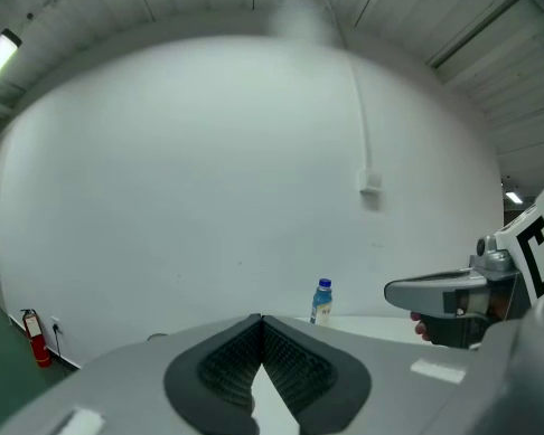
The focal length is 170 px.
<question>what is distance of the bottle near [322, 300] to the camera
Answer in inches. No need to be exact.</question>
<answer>about 21 in</answer>
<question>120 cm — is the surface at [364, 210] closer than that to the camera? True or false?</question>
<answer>true</answer>
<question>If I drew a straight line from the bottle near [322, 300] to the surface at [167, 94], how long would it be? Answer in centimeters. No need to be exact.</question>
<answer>about 114 cm</answer>
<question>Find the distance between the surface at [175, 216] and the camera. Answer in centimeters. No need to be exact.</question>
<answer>about 62 cm</answer>
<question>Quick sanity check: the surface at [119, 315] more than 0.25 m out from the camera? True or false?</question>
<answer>true</answer>
